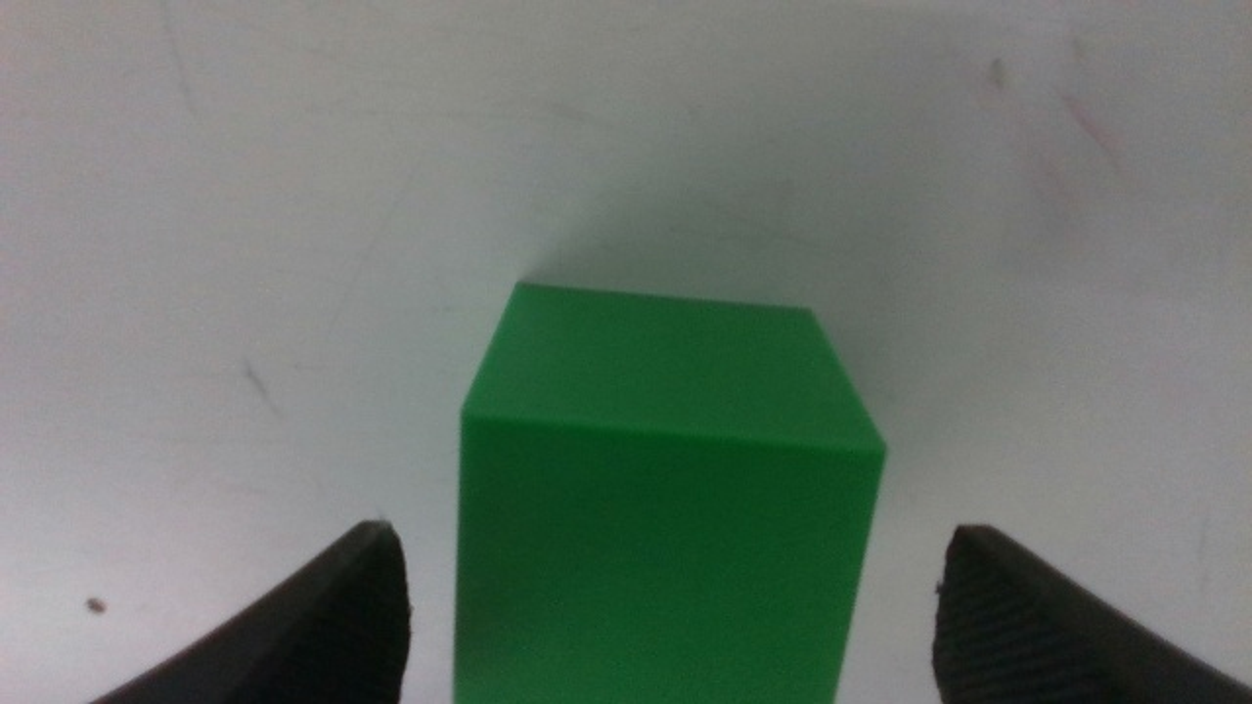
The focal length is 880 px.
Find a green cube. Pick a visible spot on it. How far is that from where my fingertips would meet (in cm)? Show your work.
Where the fingertips would meet: at (675, 585), depth: about 11.9 cm
Green cube: at (671, 442), depth: about 11.1 cm
Ahead = object depth - fingertip depth = 11.1 - 11.9 = -0.8 cm
Right of the fingertips: about -0.1 cm
Down from the fingertips: about -2.0 cm
Total distance = sqrt(ahead^2 + right^2 + down^2) = sqrt((-0.8)^2 + (-0.1)^2 + (-2.0)^2) = 2.2 cm
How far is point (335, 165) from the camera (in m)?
0.15
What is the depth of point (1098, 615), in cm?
9.1
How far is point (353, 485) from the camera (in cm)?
17.2
